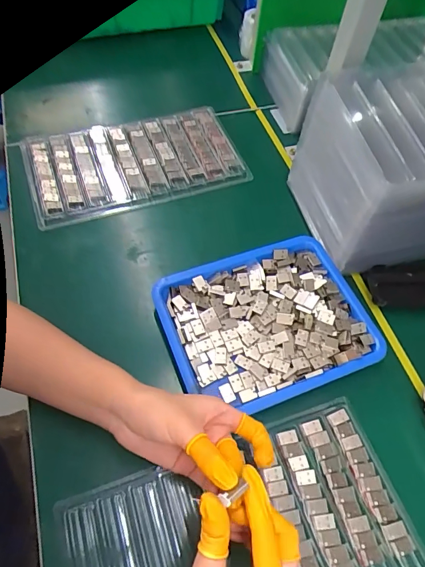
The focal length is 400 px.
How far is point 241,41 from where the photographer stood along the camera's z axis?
82.5 cm

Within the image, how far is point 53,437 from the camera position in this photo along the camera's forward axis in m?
0.385

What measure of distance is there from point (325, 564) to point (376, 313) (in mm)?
264

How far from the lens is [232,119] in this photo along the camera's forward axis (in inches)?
27.68

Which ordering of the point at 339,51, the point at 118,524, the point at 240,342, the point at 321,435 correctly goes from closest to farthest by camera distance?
the point at 118,524 < the point at 321,435 < the point at 240,342 < the point at 339,51

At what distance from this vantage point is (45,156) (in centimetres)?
57.5

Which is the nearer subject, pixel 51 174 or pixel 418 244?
pixel 418 244

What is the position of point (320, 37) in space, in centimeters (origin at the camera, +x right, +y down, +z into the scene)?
(18.2, -41.5, 67.6)

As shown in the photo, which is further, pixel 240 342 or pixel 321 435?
pixel 240 342

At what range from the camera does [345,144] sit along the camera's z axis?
1.682ft

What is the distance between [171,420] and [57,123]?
2.204 ft

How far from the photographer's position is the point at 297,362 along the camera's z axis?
41.9 centimetres

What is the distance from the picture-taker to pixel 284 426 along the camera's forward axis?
398 millimetres

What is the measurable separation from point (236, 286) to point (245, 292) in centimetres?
1.3

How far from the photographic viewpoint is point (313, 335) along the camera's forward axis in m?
0.430

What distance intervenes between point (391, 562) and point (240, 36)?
34.50 inches

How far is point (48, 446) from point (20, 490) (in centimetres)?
17.1

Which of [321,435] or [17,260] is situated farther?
[17,260]

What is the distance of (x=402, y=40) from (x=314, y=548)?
856 millimetres

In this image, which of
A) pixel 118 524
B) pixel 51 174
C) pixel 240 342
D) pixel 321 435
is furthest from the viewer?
pixel 51 174

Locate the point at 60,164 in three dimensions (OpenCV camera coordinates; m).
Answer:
(-0.215, -0.169, 0.569)

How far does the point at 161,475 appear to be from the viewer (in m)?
0.371

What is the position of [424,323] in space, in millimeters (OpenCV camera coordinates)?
(264, 50, 501)
